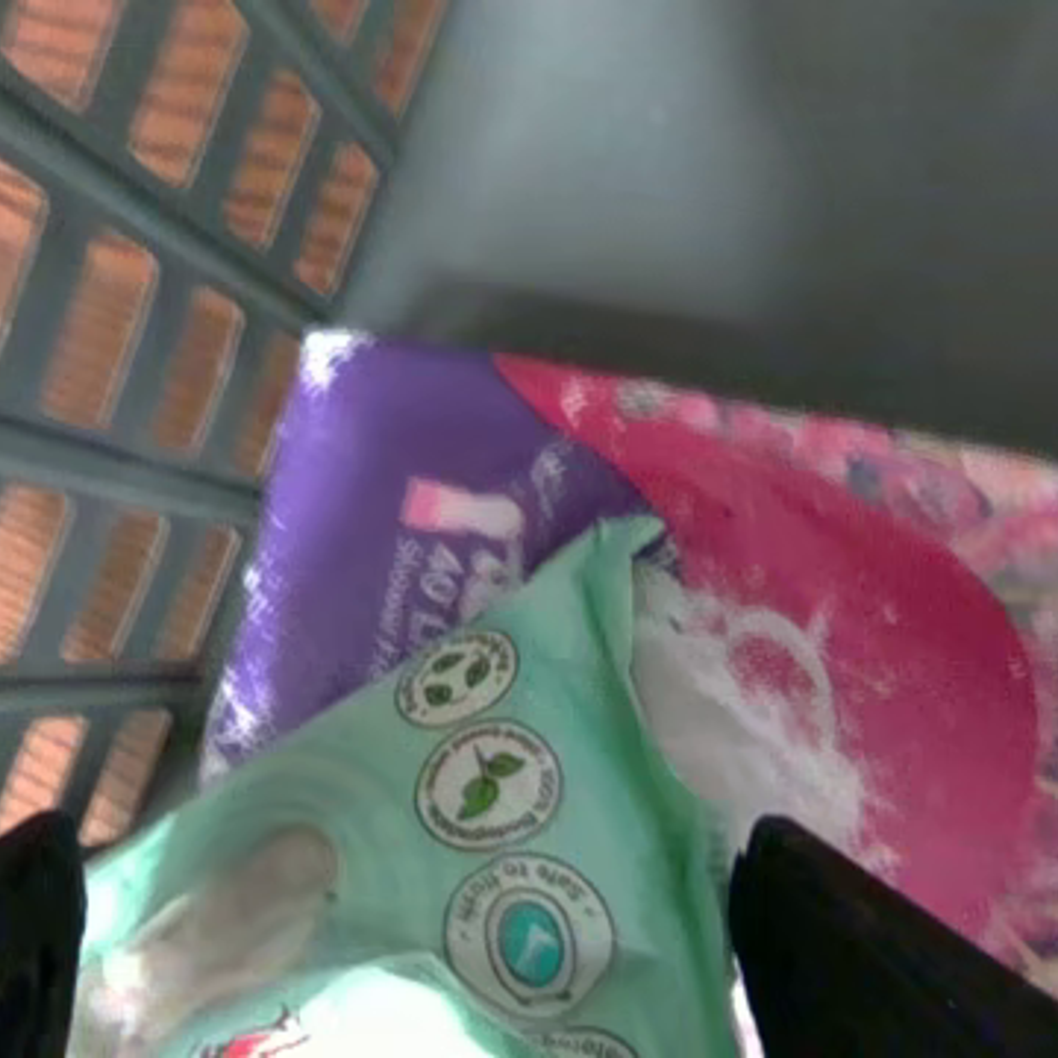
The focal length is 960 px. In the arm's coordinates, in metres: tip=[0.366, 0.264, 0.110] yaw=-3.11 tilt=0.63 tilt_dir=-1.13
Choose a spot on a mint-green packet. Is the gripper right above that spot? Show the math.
Mint-green packet: pixel (430, 886)
Going straight down, the gripper lands at: (390, 868)
Offset right in the image ≈ 0.005 m
Offset up in the image ≈ -0.001 m
Image right, in the arm's axes = (cos(yaw), sin(yaw)) = (cos(-3.11), sin(-3.11)) = (-1.000, -0.032)
Image up, in the arm's axes = (-sin(yaw), cos(yaw)) = (0.032, -1.000)
Move = offset right * image right + offset up * image up = 0.005 * (-1.000, -0.032) + (-0.001) * (0.032, -1.000) = (-0.005, 0.001) m
New position = tip + move = (0.366, 0.264) + (-0.005, 0.001) = (0.361, 0.265) m
Length of the move = sqrt((-0.005)^2 + 0.001^2) = 0.005 m
Lined up (within 0.02 m)? 0.005 < 0.02, so yes
